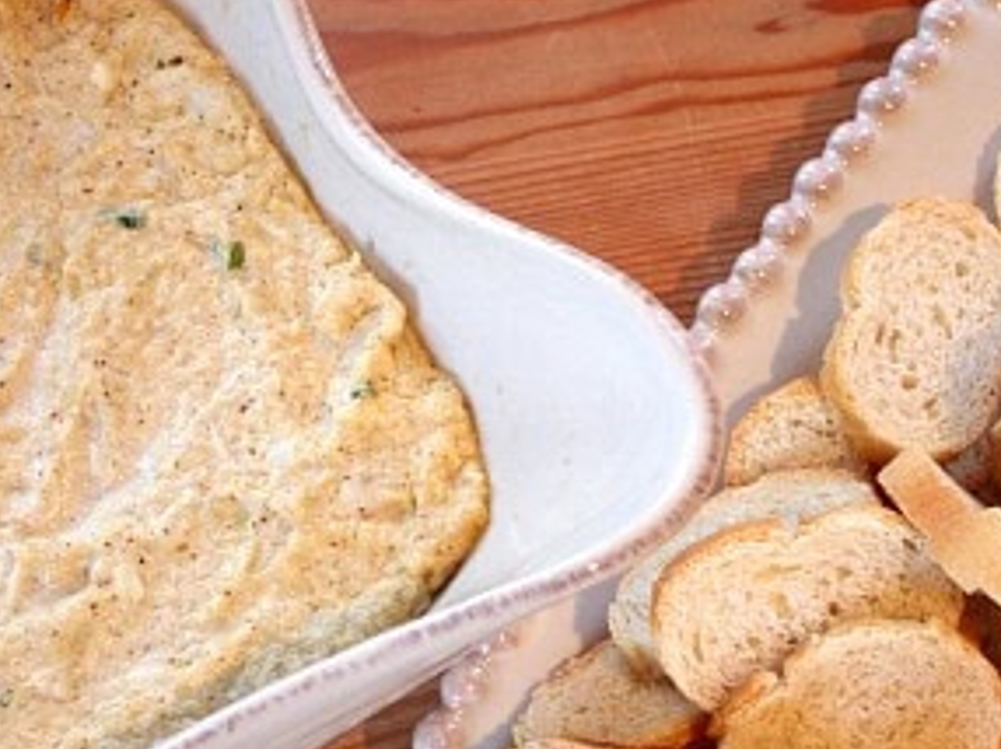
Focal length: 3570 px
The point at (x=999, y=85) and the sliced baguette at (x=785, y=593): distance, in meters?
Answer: 0.150
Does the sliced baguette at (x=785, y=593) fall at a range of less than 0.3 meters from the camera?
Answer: No
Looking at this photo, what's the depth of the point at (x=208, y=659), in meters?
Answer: 0.704
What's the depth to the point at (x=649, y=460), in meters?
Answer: 0.684
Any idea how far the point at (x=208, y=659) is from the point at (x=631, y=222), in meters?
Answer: 0.194
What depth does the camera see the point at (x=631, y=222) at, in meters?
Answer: 0.850
